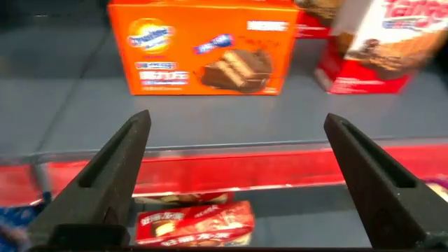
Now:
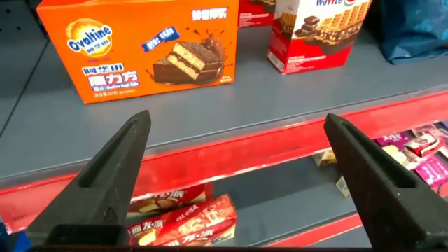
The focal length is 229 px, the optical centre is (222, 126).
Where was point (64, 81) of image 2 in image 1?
[119, 71]
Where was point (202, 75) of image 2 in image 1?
[247, 83]
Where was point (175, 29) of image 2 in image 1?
[230, 36]
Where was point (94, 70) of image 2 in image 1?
[145, 65]
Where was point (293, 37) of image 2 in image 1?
[346, 57]
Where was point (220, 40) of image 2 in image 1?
[273, 52]
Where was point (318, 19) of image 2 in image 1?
[377, 42]
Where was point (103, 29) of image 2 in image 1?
[163, 29]
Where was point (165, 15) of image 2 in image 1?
[223, 22]
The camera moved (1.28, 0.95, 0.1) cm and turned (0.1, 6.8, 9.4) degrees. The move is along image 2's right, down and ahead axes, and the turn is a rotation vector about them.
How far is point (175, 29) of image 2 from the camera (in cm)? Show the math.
Match in image 1: (230, 36)
Lens distortion: small
Without the rotation = (230, 36) rotated by (-0.1, -6.8, -9.4) degrees = (188, 38)
Parallax in x = 188 − 175 = 13 px
Pixels from centre = 188 − 222 = -34 px
Depth = (focal length × move right − pixels from centre × move ahead) ÷ parallax = (229 × 1.28 − (-34) × 0.1) ÷ 13 = (293.12 − (-3.4)) ÷ 13 = 296.52 ÷ 13 = 22.8 cm
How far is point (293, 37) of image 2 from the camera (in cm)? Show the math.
Match in image 1: (346, 57)
Lens distortion: small
Without the rotation = (346, 57) rotated by (-0.1, -6.8, -9.4) degrees = (301, 45)
Parallax in x = 301 − 293 = 8 px, too small to triangulate
Estimated depth ≈ 28.0 cm
